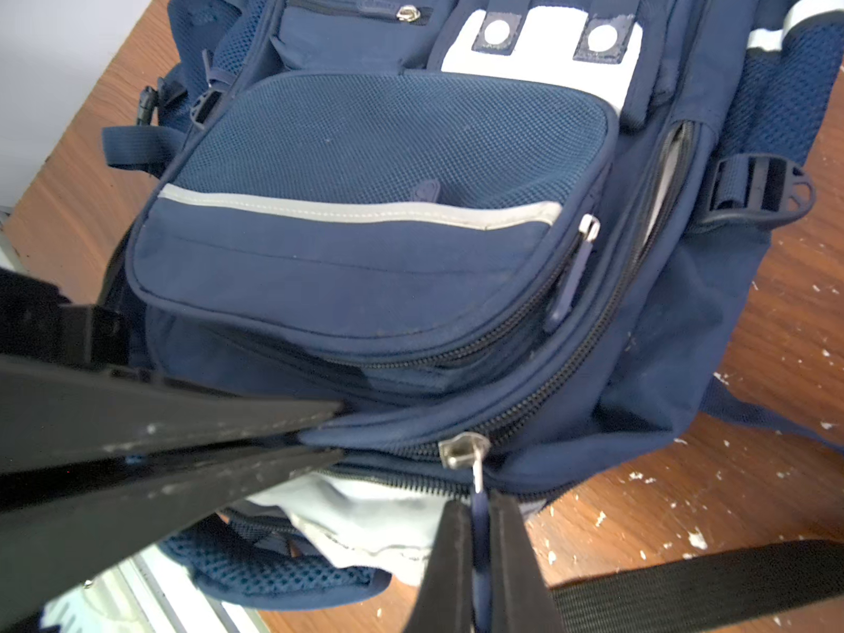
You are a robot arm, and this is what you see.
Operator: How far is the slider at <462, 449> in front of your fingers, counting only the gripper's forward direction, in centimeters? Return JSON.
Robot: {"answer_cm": 1.4}
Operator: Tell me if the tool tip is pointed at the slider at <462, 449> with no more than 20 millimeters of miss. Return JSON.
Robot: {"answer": true}
